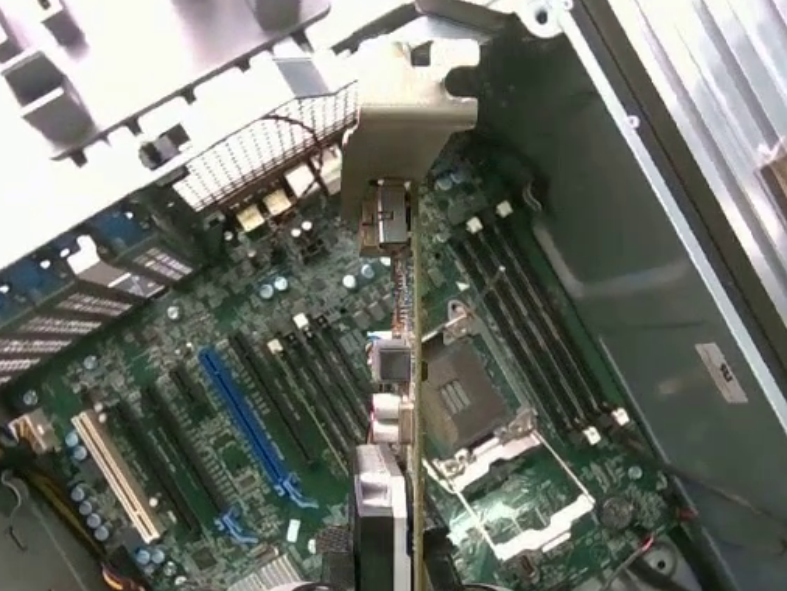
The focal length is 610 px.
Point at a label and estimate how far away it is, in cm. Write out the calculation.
Position in the image: (711, 355)
Edges: (705, 344), (739, 403)
Apparent size = sqrt((739 - 705)^2 + (403 - 344)^2) = 68 px
Physical size: about 3.1 cm
Distance from the camera = focal length * physical size / apparent size = 610 * 3.1 / 68 = 27.8 cm
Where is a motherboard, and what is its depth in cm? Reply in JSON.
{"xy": [206, 422], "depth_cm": 37.0}
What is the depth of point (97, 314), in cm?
33.0
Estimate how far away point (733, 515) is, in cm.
32.2
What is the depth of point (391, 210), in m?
0.144
